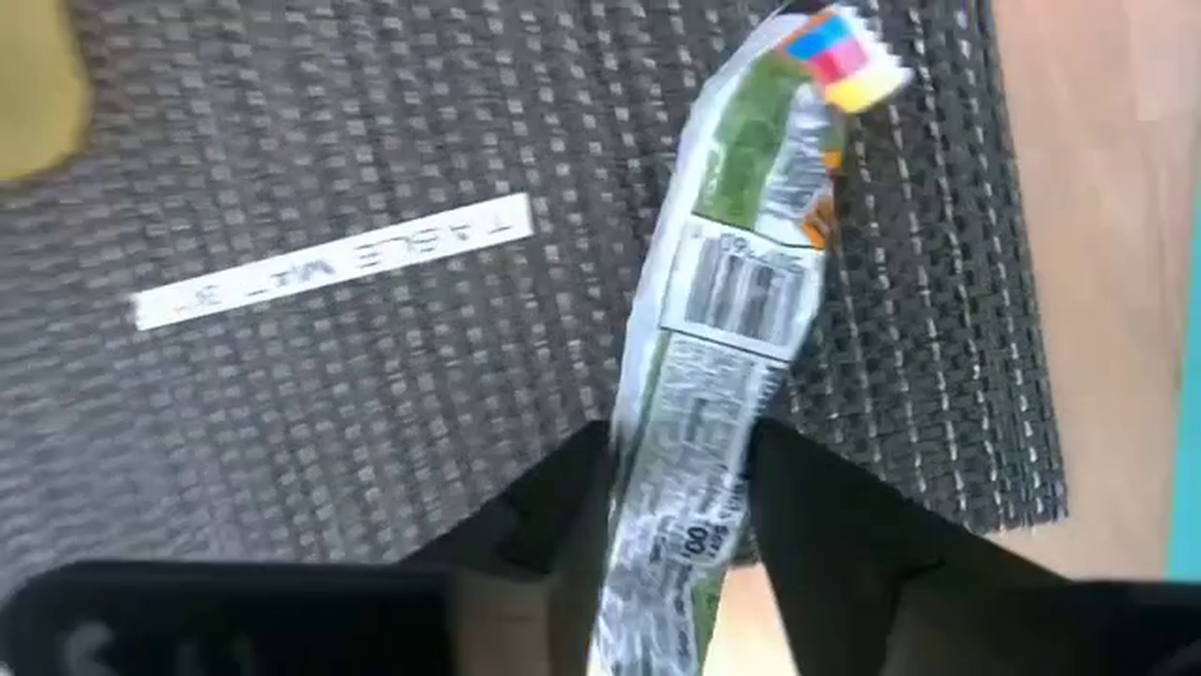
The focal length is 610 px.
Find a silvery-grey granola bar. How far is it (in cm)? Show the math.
Location: (723, 357)
Edges: (633, 308), (789, 363)
Apparent size = sqrt((789 - 633)^2 + (363 - 308)^2) = 165 px
True size ≈ 2.6 cm
Depth = focal length * true size / apparent size = 610 * 2.6 / 165 = 9.6 cm
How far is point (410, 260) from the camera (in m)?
0.133
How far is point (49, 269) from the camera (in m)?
0.146
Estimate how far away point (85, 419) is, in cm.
14.9
